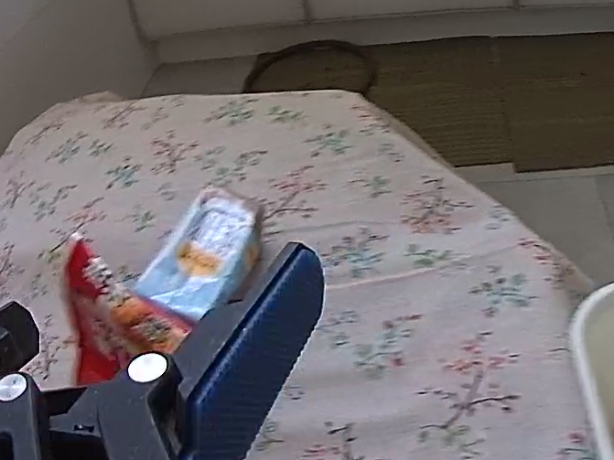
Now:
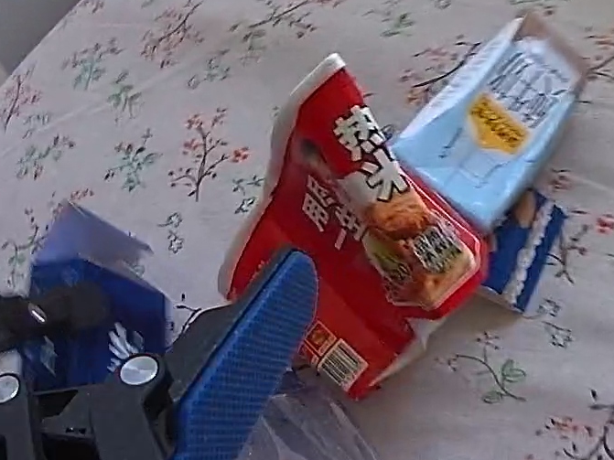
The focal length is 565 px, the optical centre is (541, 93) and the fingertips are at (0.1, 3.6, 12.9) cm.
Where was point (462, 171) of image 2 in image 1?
[181, 293]
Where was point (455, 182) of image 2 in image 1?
[177, 300]
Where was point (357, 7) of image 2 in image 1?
[115, 217]
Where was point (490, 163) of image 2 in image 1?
[199, 284]
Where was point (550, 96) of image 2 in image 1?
[234, 232]
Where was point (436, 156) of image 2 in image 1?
[162, 288]
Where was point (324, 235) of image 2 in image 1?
[112, 356]
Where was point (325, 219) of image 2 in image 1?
[109, 347]
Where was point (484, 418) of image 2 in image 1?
out of view
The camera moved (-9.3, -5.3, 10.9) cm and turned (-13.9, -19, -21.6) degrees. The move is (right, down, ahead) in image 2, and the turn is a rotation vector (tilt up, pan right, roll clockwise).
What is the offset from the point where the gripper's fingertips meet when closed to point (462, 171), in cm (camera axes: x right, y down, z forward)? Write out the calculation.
Match in image 1: (181, 293)
Lens distortion: too large to triangulate
Estimated depth ~ 21.9 cm
Right of the camera = (x - centre x) * depth / focal length = (462 - 541) * 21.9 / 565 = -3.1 cm
Down from the camera = (y - centre y) * depth / focal length = (171 - 93) * 21.9 / 565 = 3.0 cm
From the fingertips = (right, down, depth) - fingertips = (-3.1, 3.0, 21.9) - (0.1, 3.6, 12.9) = (-3.2, -0.6, 9.0) cm
Would closing now pinch that exact spot? no
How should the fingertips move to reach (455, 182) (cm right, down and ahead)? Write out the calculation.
Match in image 1: (177, 300)
Lens distortion: too large to triangulate
Estimated depth ~ 21.3 cm
Right of the camera = (x - centre x) * depth / focal length = (455 - 541) * 21.3 / 565 = -3.2 cm
Down from the camera = (y - centre y) * depth / focal length = (182 - 93) * 21.3 / 565 = 3.4 cm
From the fingertips = (right, down, depth) - fingertips = (-3.2, 3.4, 21.3) - (0.1, 3.6, 12.9) = (-3.3, -0.2, 8.4) cm
Would closing now pinch that exact spot? no
